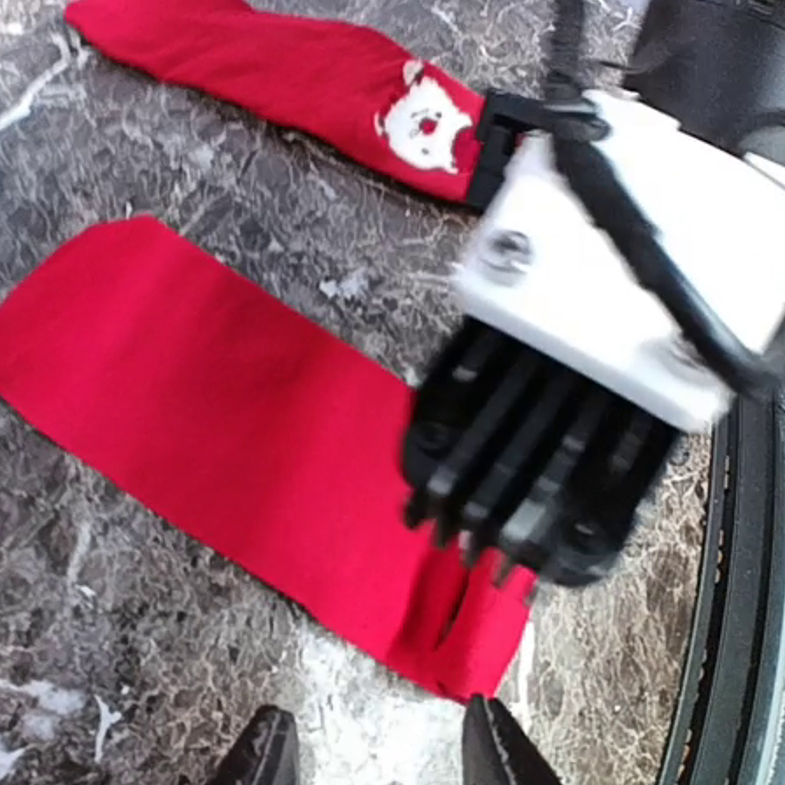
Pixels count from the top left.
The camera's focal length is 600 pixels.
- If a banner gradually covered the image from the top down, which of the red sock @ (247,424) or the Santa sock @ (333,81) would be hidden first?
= the Santa sock
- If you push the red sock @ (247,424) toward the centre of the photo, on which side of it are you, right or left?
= left
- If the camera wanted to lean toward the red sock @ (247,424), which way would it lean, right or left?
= left
